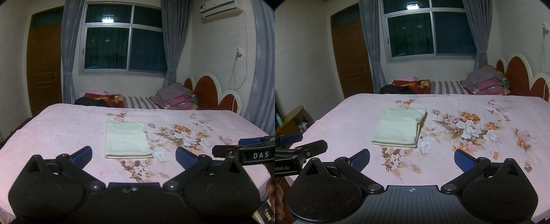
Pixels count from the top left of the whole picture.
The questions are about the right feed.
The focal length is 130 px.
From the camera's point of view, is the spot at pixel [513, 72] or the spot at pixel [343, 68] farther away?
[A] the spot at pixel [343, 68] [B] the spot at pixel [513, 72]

A

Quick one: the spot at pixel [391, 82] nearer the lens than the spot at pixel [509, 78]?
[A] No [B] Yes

A

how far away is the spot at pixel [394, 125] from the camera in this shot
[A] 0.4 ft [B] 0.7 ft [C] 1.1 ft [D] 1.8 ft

D

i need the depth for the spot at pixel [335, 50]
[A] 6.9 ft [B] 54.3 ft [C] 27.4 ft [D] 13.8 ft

A

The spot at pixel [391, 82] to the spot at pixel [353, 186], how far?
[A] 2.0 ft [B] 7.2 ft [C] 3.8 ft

B

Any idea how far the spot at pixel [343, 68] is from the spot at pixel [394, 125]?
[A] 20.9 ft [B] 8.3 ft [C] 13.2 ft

B

